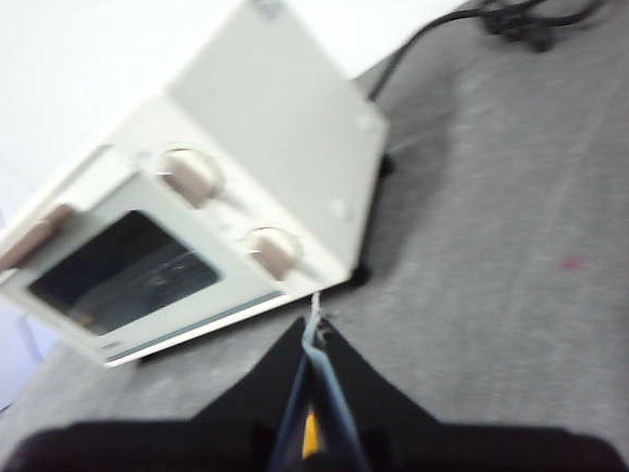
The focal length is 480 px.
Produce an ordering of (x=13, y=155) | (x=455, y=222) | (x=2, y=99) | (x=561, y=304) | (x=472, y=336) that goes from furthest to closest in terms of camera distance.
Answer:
(x=13, y=155)
(x=2, y=99)
(x=455, y=222)
(x=472, y=336)
(x=561, y=304)

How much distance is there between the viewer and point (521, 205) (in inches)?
12.63

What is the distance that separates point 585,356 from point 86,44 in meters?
0.88

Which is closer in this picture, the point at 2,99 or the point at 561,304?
the point at 561,304

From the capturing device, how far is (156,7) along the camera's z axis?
766mm

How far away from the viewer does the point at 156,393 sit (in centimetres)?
49.8

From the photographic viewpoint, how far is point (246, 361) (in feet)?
1.39

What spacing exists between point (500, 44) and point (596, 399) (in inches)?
16.23

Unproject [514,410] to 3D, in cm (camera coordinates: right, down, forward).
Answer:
(9.5, 8.2, 23.2)

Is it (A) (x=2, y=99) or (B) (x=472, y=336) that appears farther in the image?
(A) (x=2, y=99)

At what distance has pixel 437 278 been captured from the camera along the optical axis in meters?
0.33

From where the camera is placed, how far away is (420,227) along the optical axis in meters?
0.38

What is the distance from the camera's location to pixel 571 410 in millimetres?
214

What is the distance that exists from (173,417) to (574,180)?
0.38 metres

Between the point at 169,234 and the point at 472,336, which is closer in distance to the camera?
the point at 472,336

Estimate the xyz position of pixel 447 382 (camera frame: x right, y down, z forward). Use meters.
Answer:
(0.073, 0.080, 0.267)

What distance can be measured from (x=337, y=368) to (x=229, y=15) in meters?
0.32

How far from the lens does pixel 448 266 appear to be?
0.33 metres

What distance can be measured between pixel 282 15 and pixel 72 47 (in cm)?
60.8

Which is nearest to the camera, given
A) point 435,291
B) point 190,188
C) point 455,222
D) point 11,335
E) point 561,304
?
point 561,304

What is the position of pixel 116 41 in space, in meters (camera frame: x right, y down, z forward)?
(-0.332, -0.327, 0.819)

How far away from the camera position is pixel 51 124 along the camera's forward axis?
97.8 cm

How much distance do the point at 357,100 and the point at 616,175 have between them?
0.766 feet
